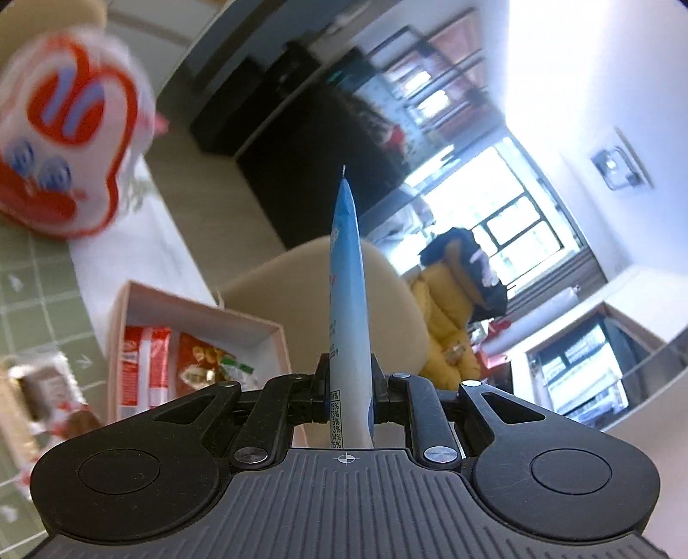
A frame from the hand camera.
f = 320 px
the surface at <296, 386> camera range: 9.7 centimetres
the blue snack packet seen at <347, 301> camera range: 12.2 centimetres
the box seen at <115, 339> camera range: 22.7 centimetres
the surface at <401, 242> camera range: 413.5 centimetres
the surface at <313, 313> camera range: 67.6 centimetres
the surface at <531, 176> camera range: 366.0 centimetres
